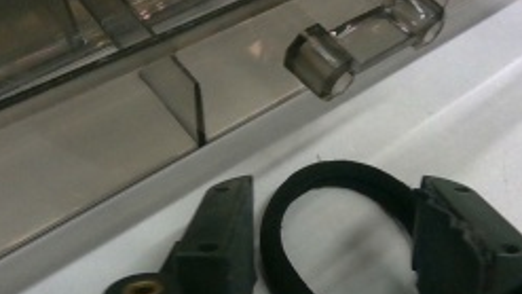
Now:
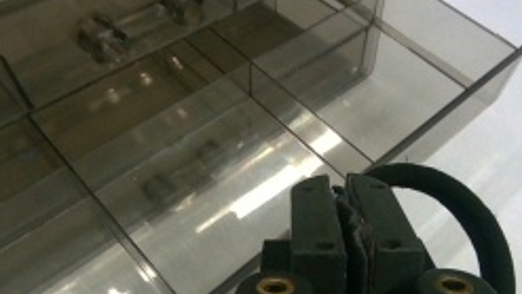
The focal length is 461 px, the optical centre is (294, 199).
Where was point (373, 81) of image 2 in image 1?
out of view
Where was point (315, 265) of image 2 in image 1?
on the gripper
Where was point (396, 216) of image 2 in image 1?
on the gripper
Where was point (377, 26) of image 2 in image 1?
out of view
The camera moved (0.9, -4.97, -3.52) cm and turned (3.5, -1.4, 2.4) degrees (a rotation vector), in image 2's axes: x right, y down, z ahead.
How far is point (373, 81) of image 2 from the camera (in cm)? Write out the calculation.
Same point in image 1: out of view, so can't triangulate
Estimated depth: about 24.3 cm
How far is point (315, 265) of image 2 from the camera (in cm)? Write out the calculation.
Same point in image 1: it moves with the camera, so can't triangulate
Estimated depth: about 7.5 cm
